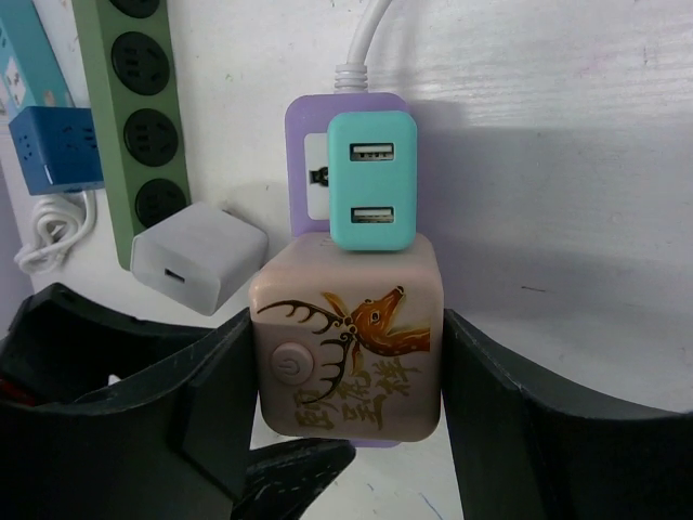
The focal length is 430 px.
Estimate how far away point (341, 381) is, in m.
0.124
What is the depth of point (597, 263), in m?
0.155
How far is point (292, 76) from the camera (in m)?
0.222
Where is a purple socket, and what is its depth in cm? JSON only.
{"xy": [311, 113], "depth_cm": 15.2}
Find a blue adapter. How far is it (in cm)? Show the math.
Pixel: (371, 145)
Edge pixels: (372, 112), (372, 250)
Size in the image = 250 - 112 = 138 px
True size ≈ 3.9 cm
Depth = focal length · true size / size in the image = 430 · 3.9 / 138 = 12.2 cm
